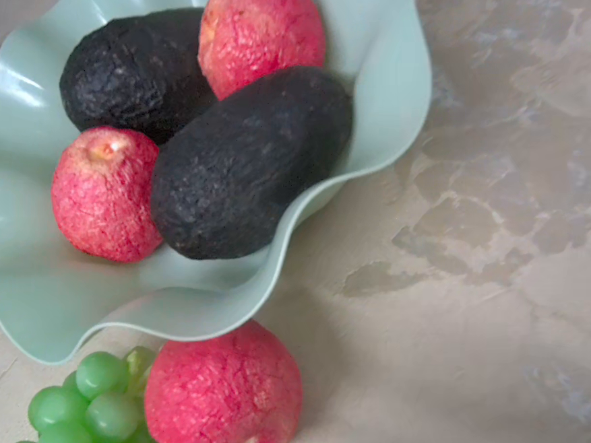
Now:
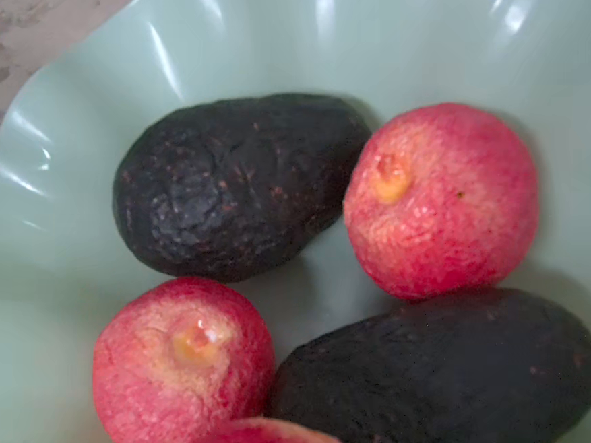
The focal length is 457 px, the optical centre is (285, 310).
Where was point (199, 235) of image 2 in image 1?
[106, 94]
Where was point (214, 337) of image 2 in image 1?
[115, 147]
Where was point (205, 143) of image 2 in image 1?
[104, 36]
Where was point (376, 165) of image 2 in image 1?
[205, 21]
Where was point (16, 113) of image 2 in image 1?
[1, 58]
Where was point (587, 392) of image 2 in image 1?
[339, 111]
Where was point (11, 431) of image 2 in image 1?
[3, 240]
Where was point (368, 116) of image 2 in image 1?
hidden
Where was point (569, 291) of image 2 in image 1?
[352, 75]
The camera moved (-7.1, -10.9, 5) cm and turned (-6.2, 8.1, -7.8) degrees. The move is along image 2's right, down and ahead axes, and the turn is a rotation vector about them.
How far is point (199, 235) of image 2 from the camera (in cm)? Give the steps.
In image 1: (106, 94)
Lens distortion: small, but non-square pixels can throw off triangulation
Depth ≈ 14.1 cm
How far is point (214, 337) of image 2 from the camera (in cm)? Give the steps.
In image 1: (115, 147)
Lens distortion: small, but non-square pixels can throw off triangulation
Depth ≈ 13.1 cm
